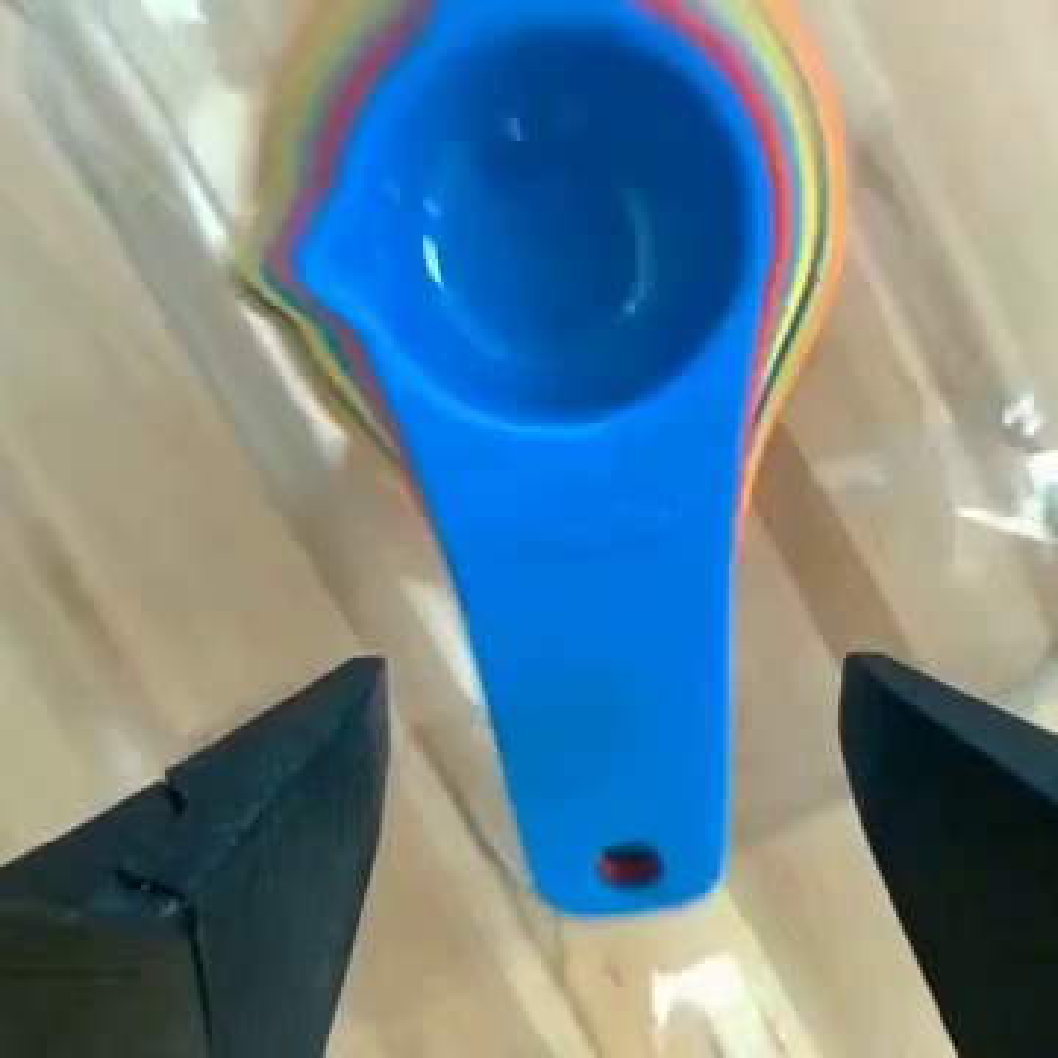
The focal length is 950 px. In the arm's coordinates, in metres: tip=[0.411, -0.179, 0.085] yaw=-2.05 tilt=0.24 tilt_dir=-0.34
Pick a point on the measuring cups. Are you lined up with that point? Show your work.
Measuring cups: pixel (548, 239)
Where the gripper would land: (618, 659)
Offset right in the picture ≈ -0.009 m
Offset up in the picture ≈ 0.053 m
Picture right, in the arm's axes = (cos(yaw), sin(yaw)) = (cos(-2.05), sin(-2.05)) = (-0.461, -0.887)
Picture up, in the arm's axes = (-sin(yaw), cos(yaw)) = (0.887, -0.461)
Move = offset right × picture right + offset up × picture up = -0.009 × (-0.461, -0.887) + 0.053 × (0.887, -0.461) = (0.051, -0.016) m
New position = tip + move = (0.411, -0.179) + (0.051, -0.016) = (0.462, -0.195) m
Distance to move = √(0.051² + (-0.016)²) = 0.053 m
Lined up (within 0.02 m)? 0.053 ≥ 0.02, so no
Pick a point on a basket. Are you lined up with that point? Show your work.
Basket: pixel (1047, 559)
Where the gripper would land: (618, 659)
Offset right in the picture ≈ 0.093 m
Offset up in the picture ≈ 0.002 m
Picture right, in the arm's axes = (cos(yaw), sin(yaw)) = (cos(-2.05), sin(-2.05)) = (-0.461, -0.887)
Picture up, in the arm's axes = (-sin(yaw), cos(yaw)) = (0.887, -0.461)
Move = offset right × picture right + offset up × picture up = 0.093 × (-0.461, -0.887) + 0.002 × (0.887, -0.461) = (-0.041, -0.083) m
New position = tip + move = (0.411, -0.179) + (-0.041, -0.083) = (0.370, -0.262) m
Distance to move = √((-0.041)² + (-0.083)²) = 0.093 m
Lined up (within 0.02 m)? 0.093 ≥ 0.02, so no
